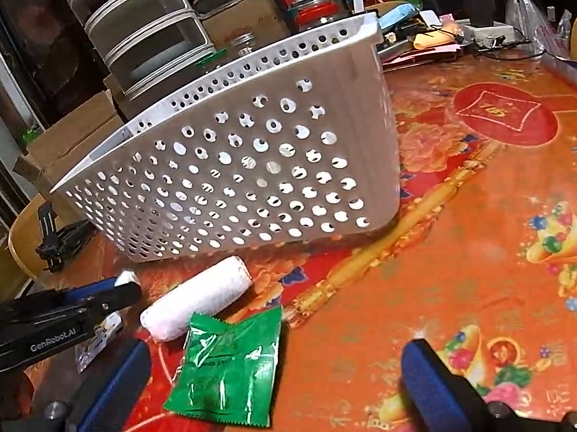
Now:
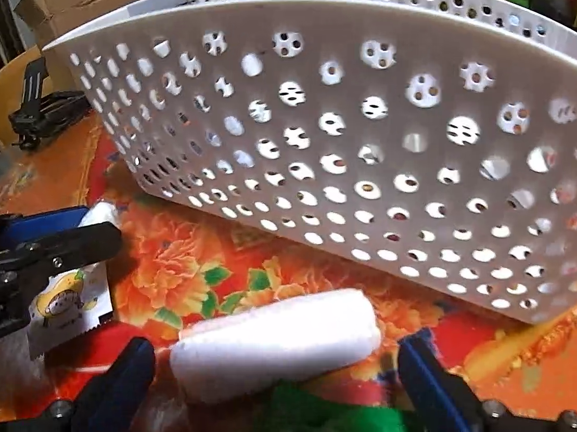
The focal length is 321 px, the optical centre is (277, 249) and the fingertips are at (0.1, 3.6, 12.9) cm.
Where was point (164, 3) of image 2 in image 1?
[112, 144]
